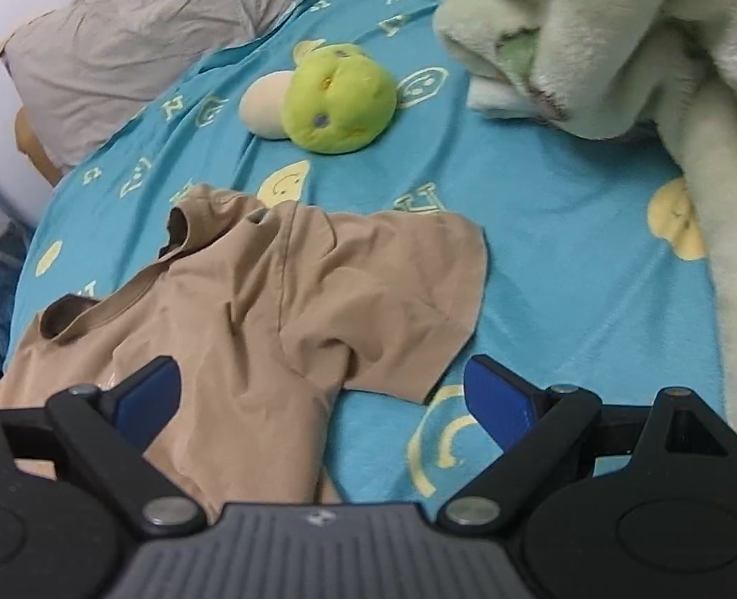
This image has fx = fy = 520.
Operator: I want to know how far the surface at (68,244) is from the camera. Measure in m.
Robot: 0.689 m
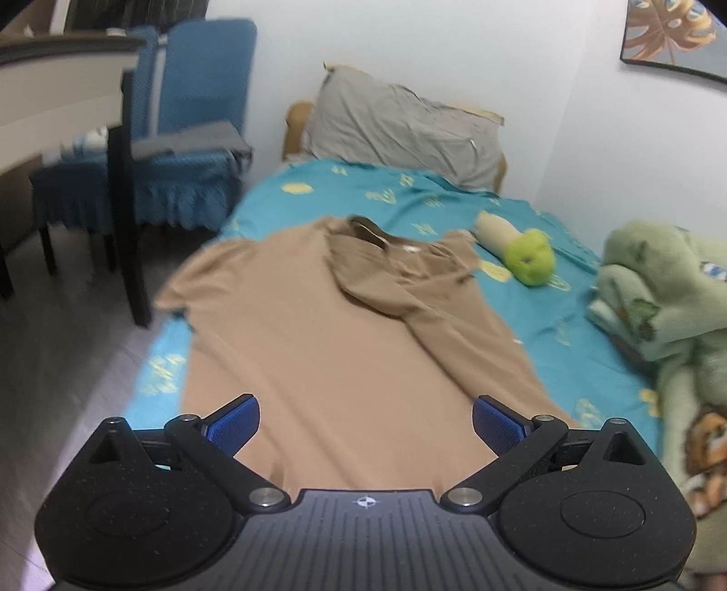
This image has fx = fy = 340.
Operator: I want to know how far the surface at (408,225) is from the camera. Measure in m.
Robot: 0.662 m
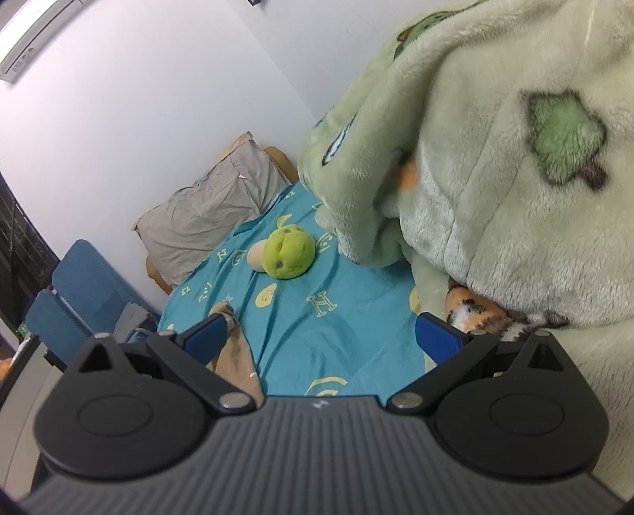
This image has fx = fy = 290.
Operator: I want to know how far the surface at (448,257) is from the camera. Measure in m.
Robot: 0.207 m
